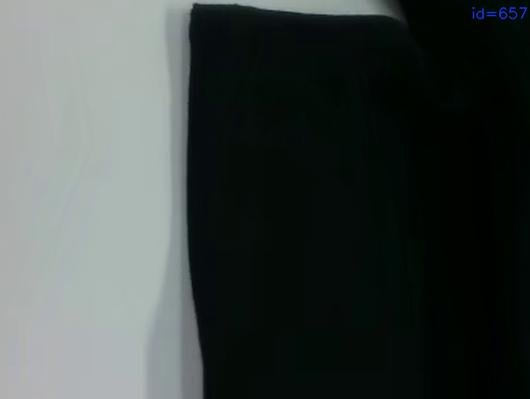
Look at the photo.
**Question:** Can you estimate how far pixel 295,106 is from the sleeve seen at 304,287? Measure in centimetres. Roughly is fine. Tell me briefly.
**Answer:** The distance is about 5 centimeters.

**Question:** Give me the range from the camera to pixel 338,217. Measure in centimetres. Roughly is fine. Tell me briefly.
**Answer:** 23 centimeters or so.

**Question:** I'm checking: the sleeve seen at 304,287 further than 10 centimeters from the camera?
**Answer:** yes

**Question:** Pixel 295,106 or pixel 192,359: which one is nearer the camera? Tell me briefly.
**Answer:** Pixel 192,359 is in front.

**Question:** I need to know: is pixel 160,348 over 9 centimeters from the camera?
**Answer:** yes

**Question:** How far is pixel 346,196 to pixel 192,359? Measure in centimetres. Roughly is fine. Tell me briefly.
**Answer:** Roughly 6 centimeters in a straight line.

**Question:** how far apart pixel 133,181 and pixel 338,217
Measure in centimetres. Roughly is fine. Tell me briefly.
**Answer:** That's roughly 5 centimeters.

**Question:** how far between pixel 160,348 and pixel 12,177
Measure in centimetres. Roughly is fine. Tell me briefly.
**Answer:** It's about 5 centimeters.

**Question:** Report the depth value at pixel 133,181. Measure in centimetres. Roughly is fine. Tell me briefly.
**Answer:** I'd say 22 centimeters.

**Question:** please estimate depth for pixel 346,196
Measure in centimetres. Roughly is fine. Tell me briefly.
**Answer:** Somewhere near 23 centimeters.

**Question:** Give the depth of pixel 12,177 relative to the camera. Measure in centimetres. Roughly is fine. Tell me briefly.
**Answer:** The depth is 20 centimeters.

